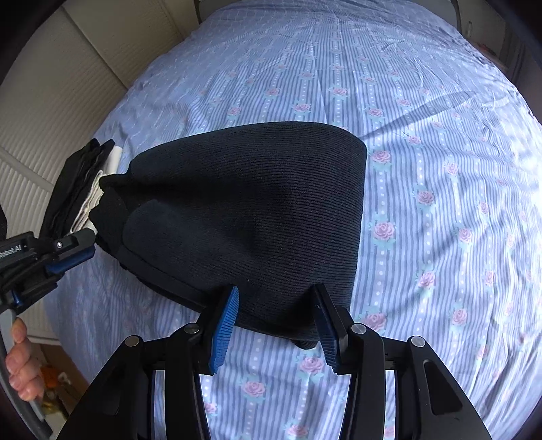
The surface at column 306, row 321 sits 11.3 cm from the camera.
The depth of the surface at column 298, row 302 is 11.1 cm.
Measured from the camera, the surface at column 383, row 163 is 20.3 cm away.
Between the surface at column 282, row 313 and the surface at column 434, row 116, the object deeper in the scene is the surface at column 434, row 116.
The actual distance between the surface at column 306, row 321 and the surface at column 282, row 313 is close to 1.5 cm.
